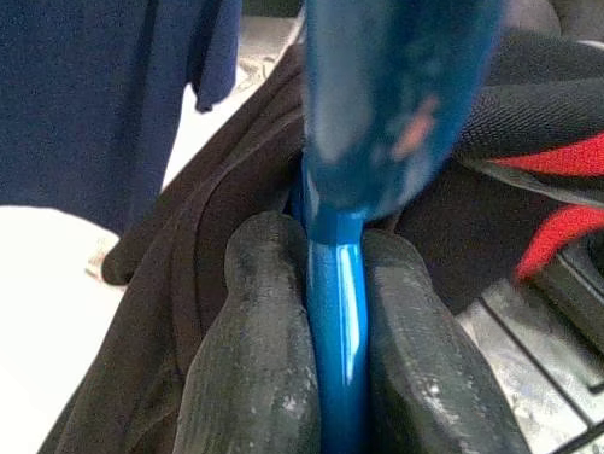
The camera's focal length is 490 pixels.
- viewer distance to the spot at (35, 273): 88.2 cm
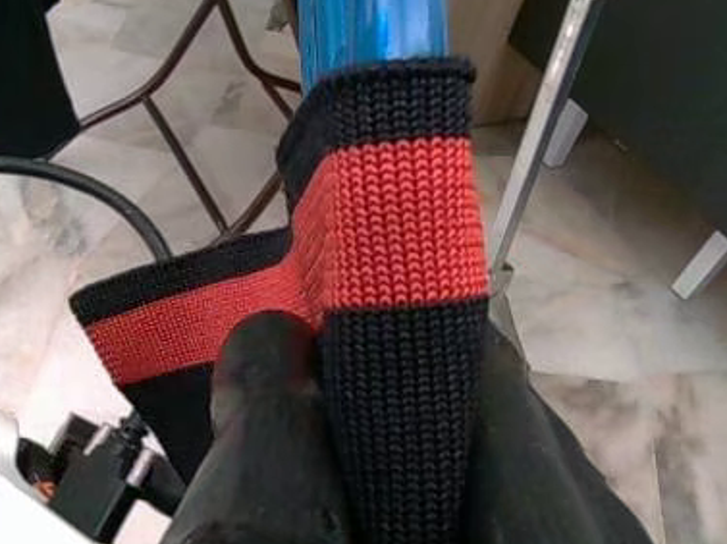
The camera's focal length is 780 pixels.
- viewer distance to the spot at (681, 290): 146.0 cm
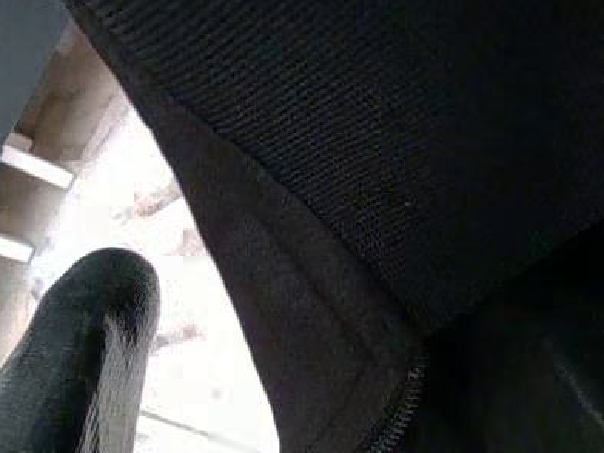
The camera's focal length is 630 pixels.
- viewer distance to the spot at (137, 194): 114.5 cm
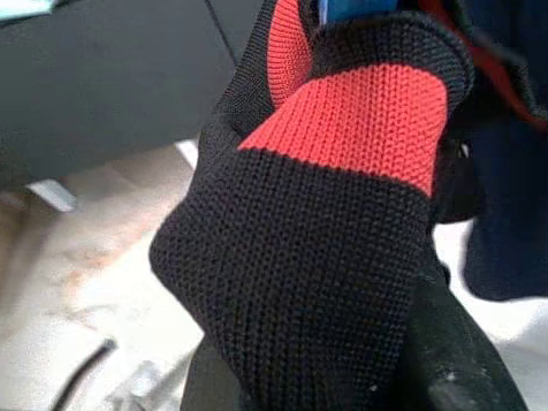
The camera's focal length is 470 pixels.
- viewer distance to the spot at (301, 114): 6.2 cm
